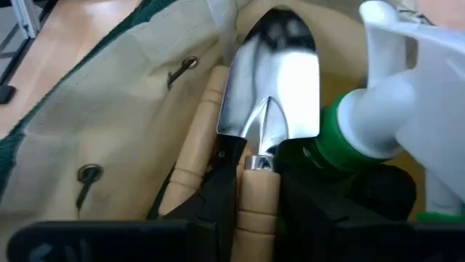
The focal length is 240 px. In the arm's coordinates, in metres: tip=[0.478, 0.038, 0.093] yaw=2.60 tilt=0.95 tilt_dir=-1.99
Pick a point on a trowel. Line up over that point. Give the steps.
Trowel: pixel (270, 113)
Where the gripper would land: (256, 173)
Gap right in the image ≈ 0.009 m
Gap up in the image ≈ 0.020 m
Image right, in the arm's axes = (cos(yaw), sin(yaw)) = (cos(2.60), sin(2.60)) = (-0.857, 0.516)
Image up, in the arm's axes = (-sin(yaw), cos(yaw)) = (-0.516, -0.857)
Move = gap right × image right + gap up × image up = 0.009 × (-0.857, 0.516) + 0.020 × (-0.516, -0.857) = (-0.018, -0.012) m
New position = tip + move = (0.478, 0.038) + (-0.018, -0.012) = (0.460, 0.026) m
Distance to move = √((-0.018)² + (-0.012)²) = 0.022 m
Lined up before the move (within 0.02 m)? 0.022 ≥ 0.02, so no
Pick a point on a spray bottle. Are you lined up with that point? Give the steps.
Spray bottle: pixel (378, 109)
Where the gripper would land: (256, 173)
Gap right in the image ≈ 0.048 m
Gap up in the image ≈ 0.010 m
Image right, in the arm's axes = (cos(yaw), sin(yaw)) = (cos(2.60), sin(2.60)) = (-0.857, 0.516)
Image up, in the arm's axes = (-sin(yaw), cos(yaw)) = (-0.516, -0.857)
Move = gap right × image right + gap up × image up = 0.048 × (-0.857, 0.516) + 0.010 × (-0.516, -0.857) = (-0.046, 0.016) m
New position = tip + move = (0.478, 0.038) + (-0.046, 0.016) = (0.432, 0.054) m
Distance to move = √((-0.046)² + 0.016²) = 0.049 m
Lined up (within 0.02 m)? 0.049 ≥ 0.02, so no
